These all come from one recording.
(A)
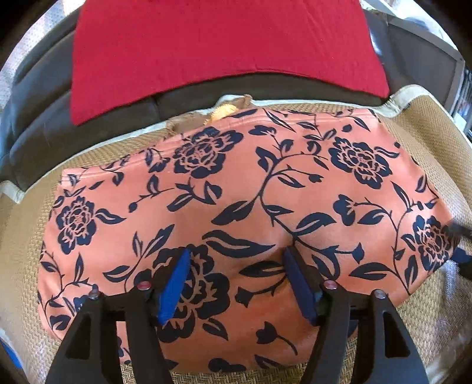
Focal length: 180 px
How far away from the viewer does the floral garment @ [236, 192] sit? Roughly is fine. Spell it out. one hundred forty-four millimetres
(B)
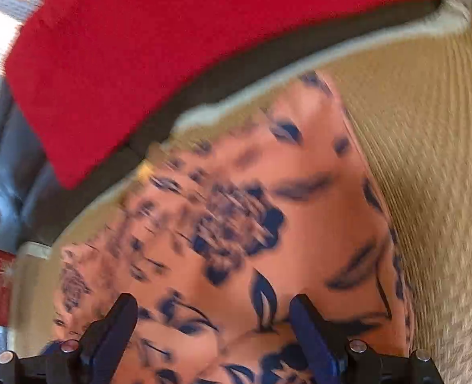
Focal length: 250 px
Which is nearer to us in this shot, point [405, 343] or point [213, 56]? point [405, 343]
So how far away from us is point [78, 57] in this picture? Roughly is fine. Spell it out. four hundred twelve millimetres
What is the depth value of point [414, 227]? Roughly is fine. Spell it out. one hundred twenty-six millimetres
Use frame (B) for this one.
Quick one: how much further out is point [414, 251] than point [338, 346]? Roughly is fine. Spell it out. forty-eight millimetres
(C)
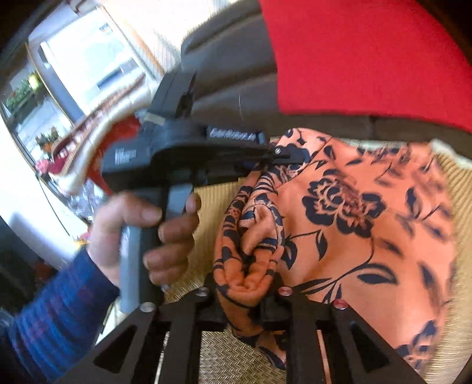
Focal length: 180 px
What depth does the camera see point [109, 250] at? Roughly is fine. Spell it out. one hundred thirty-four millimetres
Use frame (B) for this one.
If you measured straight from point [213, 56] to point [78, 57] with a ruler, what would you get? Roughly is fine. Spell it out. three hundred nineteen millimetres
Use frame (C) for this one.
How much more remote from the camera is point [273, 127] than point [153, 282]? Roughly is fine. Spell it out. three hundred eighteen millimetres
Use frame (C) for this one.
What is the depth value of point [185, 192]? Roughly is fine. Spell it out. one hundred forty-eight millimetres
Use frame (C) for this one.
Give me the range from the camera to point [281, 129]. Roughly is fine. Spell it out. four hundred forty millimetres
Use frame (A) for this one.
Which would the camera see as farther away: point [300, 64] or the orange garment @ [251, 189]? point [300, 64]
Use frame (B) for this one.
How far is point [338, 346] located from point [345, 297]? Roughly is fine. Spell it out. forty-seven millimetres
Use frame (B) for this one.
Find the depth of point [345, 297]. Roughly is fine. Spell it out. one hundred twelve millimetres
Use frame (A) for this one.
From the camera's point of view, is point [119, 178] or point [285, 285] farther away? point [119, 178]
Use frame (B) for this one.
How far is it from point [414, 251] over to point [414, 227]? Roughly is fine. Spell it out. sixteen millimetres
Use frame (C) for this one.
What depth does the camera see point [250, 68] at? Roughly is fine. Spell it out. four hundred twenty-five millimetres
